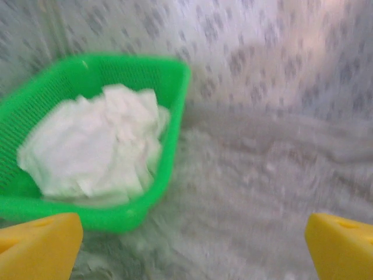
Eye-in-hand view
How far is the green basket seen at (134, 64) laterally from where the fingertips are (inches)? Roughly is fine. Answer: 5 in to the left
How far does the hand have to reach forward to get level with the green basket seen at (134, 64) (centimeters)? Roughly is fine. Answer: 43 cm
